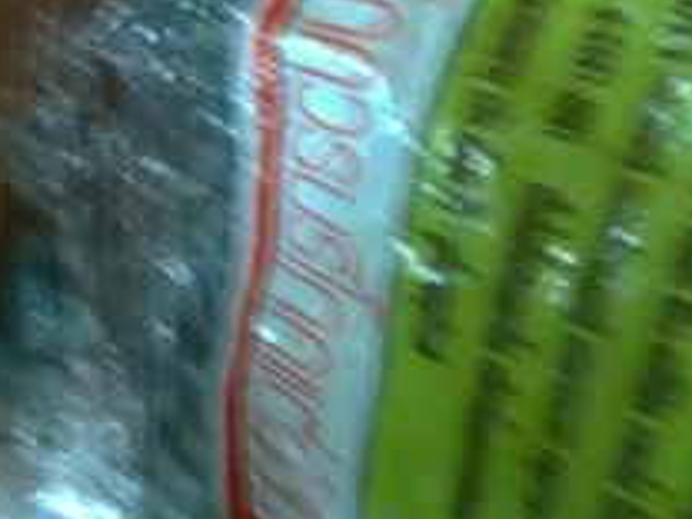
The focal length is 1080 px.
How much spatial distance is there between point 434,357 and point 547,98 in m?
0.023

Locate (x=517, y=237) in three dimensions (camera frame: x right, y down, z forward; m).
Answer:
(0.013, -0.002, 0.081)

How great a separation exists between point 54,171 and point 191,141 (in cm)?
1.8

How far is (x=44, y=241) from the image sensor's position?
0.362ft

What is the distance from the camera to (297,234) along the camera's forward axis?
0.092m

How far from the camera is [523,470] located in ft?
0.278

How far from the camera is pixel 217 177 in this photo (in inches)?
3.75

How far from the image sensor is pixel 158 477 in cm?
10.9

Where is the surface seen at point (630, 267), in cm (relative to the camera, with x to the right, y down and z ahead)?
(2.1, 0.1, 7.7)

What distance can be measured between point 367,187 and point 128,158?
2.6 centimetres

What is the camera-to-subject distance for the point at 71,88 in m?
0.103

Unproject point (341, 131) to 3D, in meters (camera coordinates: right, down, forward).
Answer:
(0.000, -0.010, 0.087)

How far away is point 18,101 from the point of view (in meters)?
0.108

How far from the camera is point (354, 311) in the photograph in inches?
3.57

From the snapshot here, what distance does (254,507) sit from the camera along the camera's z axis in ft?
0.335
